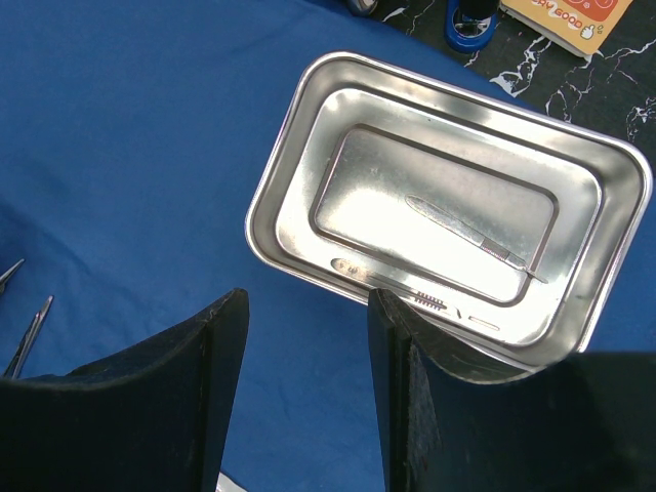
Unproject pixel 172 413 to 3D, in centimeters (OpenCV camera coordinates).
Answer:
(-2.8, 3.0, 7.2)

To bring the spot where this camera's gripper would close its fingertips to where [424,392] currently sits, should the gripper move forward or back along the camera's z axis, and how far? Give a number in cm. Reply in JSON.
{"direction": "back", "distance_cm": 7.9}

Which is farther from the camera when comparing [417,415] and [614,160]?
[614,160]

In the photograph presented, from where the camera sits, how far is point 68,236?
0.35 metres

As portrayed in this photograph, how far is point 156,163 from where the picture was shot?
0.34 meters

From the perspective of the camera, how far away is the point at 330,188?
32.2cm

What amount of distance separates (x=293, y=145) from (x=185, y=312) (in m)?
0.16

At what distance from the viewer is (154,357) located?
0.08m

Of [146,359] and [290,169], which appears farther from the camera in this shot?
[290,169]

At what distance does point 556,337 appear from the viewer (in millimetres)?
285

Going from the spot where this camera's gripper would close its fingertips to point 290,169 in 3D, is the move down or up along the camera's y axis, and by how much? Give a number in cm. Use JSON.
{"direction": "up", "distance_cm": 8.0}

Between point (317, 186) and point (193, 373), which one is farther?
point (317, 186)

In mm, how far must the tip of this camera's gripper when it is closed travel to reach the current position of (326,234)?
175

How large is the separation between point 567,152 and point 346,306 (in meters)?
0.20

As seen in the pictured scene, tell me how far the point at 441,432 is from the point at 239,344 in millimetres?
83

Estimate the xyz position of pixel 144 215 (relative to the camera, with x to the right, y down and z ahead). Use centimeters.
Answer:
(-15.8, -2.9, 34.3)

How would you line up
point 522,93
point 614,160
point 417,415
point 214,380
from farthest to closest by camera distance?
point 522,93, point 614,160, point 214,380, point 417,415

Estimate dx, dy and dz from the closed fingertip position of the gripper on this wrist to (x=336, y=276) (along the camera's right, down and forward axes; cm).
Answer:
(1.4, 0.4, 17.1)

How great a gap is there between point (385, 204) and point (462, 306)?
0.10 meters

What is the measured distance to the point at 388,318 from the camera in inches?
4.29

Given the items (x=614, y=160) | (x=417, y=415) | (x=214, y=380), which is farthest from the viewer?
(x=614, y=160)

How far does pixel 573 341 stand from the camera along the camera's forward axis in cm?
26.8

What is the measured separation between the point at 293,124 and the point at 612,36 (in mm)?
247

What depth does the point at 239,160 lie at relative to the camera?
1.091ft

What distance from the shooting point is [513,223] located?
30.1 cm

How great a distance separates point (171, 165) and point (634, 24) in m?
0.38

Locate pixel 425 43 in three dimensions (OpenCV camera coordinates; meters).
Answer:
(0.077, -0.164, 0.318)
